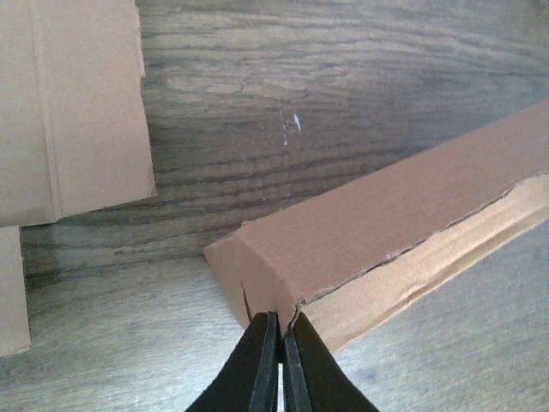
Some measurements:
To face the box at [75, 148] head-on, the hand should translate 10.7 cm left and 2.7 cm up.
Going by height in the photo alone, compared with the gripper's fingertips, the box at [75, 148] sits higher.
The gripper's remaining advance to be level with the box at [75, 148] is 10.0 cm.
